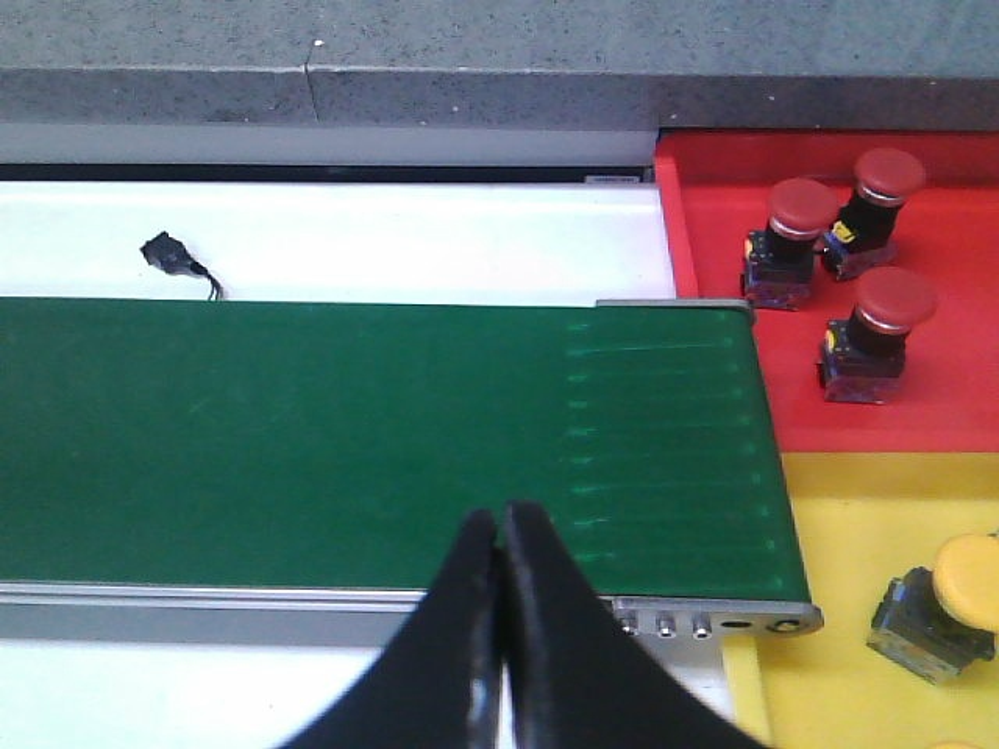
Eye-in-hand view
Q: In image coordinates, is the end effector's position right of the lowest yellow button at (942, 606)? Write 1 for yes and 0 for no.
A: 0
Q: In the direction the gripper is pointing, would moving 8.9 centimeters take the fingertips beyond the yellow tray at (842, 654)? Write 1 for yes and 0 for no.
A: 0
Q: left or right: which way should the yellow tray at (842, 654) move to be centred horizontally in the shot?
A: Left.
